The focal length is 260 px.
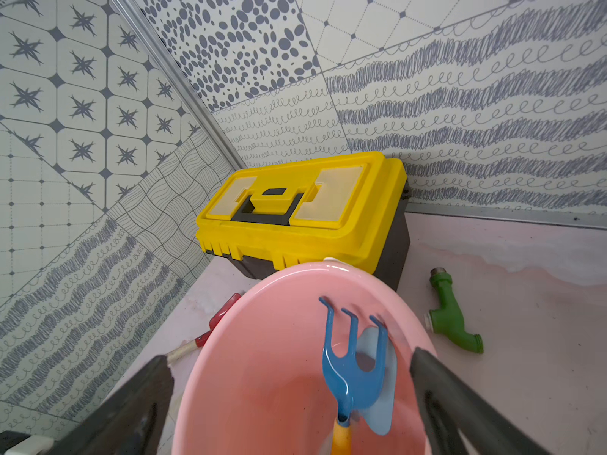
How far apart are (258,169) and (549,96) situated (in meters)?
0.41

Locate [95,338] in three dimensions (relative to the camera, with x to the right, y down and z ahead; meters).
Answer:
(-0.477, 0.235, 0.557)

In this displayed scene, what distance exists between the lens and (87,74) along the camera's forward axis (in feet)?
1.62

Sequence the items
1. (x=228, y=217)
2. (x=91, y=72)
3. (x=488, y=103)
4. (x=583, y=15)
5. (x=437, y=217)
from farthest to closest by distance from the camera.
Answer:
(x=91, y=72) > (x=437, y=217) > (x=228, y=217) > (x=488, y=103) > (x=583, y=15)

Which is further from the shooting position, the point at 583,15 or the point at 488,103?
the point at 488,103

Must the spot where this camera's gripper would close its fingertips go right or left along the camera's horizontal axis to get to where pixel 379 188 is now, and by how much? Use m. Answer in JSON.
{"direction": "right", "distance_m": 0.097}

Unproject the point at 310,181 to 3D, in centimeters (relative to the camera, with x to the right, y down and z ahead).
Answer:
(0.9, -6.3, 37.7)

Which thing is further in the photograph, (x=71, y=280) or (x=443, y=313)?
(x=71, y=280)

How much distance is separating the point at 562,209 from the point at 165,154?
77.5cm

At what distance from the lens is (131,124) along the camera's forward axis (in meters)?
0.56

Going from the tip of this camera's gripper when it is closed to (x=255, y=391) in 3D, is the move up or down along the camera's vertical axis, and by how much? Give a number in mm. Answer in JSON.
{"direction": "down", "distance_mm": 125}

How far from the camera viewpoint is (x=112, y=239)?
559 mm

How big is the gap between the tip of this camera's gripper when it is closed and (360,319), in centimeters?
18.3

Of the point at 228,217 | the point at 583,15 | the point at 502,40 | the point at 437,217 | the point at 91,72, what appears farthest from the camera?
the point at 91,72

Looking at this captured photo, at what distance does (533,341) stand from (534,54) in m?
0.29

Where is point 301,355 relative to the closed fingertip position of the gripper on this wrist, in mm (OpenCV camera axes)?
(1, 103, 233)

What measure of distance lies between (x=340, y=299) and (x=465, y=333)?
0.557ft

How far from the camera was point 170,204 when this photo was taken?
649 mm

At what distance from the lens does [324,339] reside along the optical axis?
31.9 centimetres

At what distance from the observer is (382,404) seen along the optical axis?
25.0 centimetres

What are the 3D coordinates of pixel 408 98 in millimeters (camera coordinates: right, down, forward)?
(152, -177, 381)

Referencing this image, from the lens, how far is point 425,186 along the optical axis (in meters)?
0.48

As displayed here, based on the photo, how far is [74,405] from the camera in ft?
1.78

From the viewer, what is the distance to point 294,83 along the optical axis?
464 mm

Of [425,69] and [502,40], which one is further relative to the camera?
[425,69]

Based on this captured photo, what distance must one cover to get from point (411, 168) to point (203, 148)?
1.778 feet

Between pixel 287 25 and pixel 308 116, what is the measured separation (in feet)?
0.48
